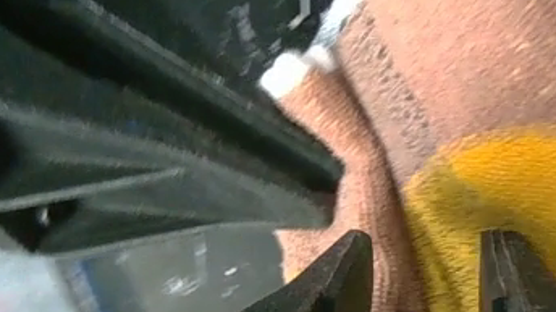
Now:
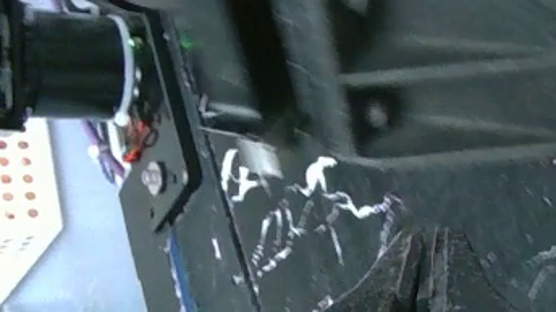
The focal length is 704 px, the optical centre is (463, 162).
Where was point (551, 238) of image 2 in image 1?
hidden
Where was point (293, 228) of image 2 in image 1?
hidden
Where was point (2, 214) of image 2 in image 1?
out of view
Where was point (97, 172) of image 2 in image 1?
out of view
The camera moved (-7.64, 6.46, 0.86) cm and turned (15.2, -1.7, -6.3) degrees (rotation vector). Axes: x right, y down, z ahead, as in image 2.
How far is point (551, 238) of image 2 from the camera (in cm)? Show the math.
Match in image 1: hidden, so can't triangulate
Estimated depth ≈ 20.9 cm
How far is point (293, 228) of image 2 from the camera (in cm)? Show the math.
Match in image 1: hidden, so can't triangulate
Estimated depth ≈ 31.1 cm
